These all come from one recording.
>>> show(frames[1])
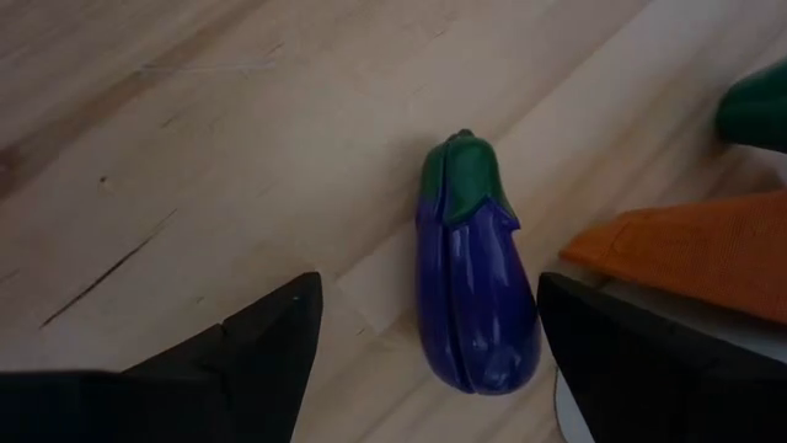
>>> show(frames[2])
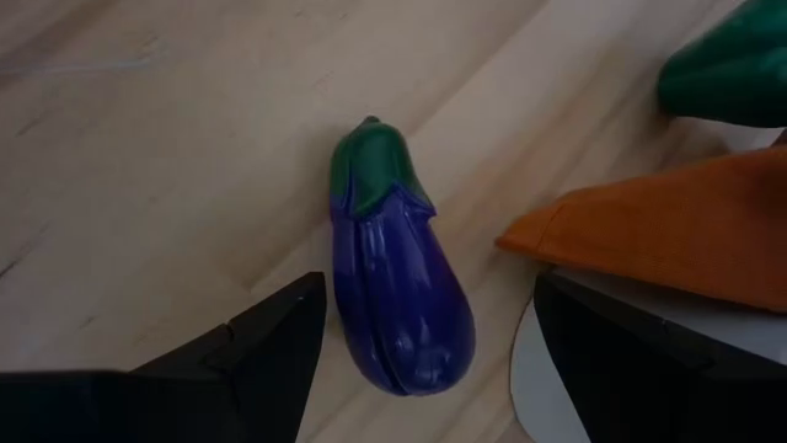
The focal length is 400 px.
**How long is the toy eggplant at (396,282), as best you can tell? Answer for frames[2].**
6.8 cm

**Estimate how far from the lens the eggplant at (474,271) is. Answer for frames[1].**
9.4 cm

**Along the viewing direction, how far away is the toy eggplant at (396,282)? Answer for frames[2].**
9.3 cm

